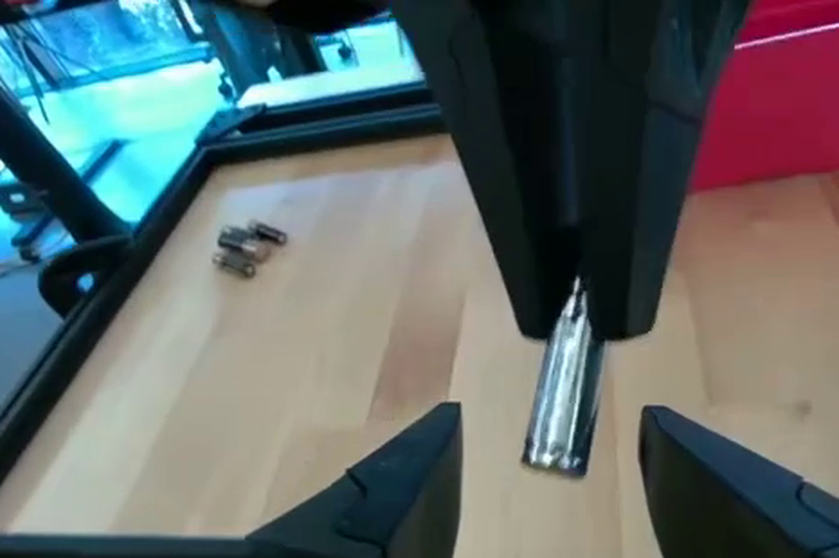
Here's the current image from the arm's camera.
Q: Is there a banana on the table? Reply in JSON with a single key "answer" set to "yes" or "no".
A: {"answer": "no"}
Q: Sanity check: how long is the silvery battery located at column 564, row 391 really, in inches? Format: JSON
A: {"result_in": 1.1}
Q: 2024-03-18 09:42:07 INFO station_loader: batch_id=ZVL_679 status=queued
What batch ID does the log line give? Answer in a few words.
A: ZVL_679
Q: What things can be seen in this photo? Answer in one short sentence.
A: A wooden tabletop with a black frame, dark gripper fingers, several small metallic cylinders and a red object are in view.
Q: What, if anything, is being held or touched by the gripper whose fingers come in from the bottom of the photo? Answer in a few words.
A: Nothing; its fingers are open.
